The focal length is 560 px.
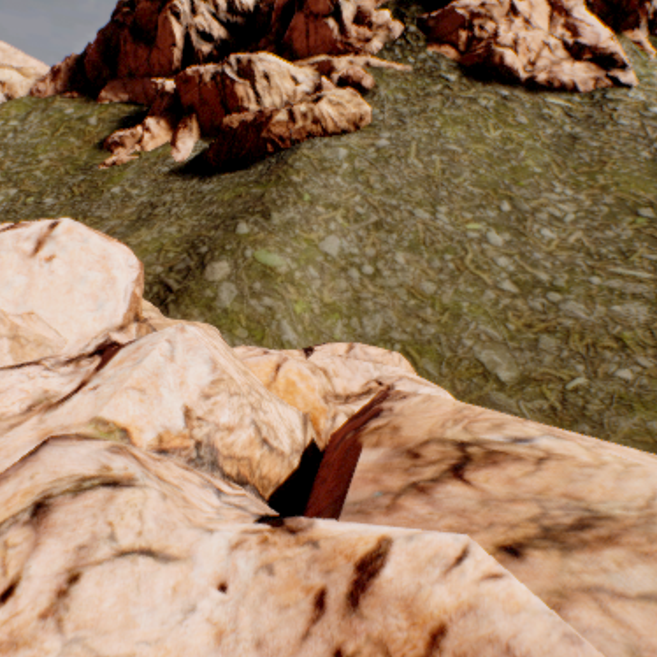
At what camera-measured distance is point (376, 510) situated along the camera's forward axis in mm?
7961

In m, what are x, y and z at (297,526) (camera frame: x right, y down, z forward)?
(-0.38, 2.20, 6.44)

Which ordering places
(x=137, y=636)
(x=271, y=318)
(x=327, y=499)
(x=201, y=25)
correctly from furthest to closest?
(x=201, y=25), (x=271, y=318), (x=327, y=499), (x=137, y=636)

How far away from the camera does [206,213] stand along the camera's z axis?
3100 centimetres

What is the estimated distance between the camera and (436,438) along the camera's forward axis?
9.88m

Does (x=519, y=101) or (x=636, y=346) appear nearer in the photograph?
(x=636, y=346)

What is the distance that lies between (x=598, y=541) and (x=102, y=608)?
5.18m

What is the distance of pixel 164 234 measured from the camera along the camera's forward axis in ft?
96.6

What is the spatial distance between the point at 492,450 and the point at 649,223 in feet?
93.3

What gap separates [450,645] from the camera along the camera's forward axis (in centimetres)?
494

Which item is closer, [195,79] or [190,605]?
[190,605]

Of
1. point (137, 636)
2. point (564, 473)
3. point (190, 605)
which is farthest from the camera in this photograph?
point (564, 473)

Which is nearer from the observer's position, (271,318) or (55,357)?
(55,357)

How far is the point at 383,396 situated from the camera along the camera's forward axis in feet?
44.1

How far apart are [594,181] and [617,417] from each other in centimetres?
1862

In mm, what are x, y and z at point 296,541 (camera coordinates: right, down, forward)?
(-379, 2228, 6034)

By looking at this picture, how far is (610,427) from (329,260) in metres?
13.6

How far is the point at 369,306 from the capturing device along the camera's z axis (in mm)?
27031

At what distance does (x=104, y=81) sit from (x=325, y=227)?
3623 cm

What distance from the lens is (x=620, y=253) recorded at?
101ft

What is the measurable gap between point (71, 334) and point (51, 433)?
348 centimetres

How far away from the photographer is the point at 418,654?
494 centimetres

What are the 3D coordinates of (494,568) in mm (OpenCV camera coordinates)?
(1464, 2178, 5565)
